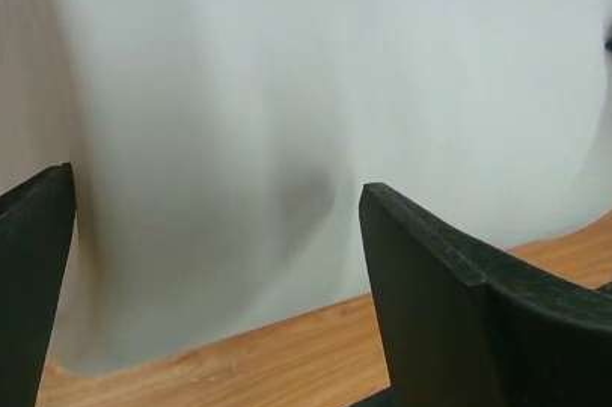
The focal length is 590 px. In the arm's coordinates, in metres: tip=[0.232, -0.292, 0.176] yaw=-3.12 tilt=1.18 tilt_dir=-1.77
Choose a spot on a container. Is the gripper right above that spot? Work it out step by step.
Container: pixel (241, 45)
Spot straight below the gripper: (220, 191)
Gap right in the image ≈ -0.001 m
Gap up in the image ≈ 0.035 m
Image right, in the arm's axes = (cos(yaw), sin(yaw)) = (cos(-3.12), sin(-3.12)) = (-1.000, -0.022)
Image up, in the arm's axes = (-sin(yaw), cos(yaw)) = (0.022, -1.000)
Move = gap right · image right + gap up · image up = -0.001 · (-1.000, -0.022) + 0.035 · (0.022, -1.000) = (0.002, -0.035) m
New position = tip + move = (0.232, -0.292) + (0.002, -0.035) = (0.234, -0.327) m
Length of the move = √(0.002² + (-0.035)²) = 0.035 m
Lined up (within 0.02 m)? 0.035 ≥ 0.02, so no
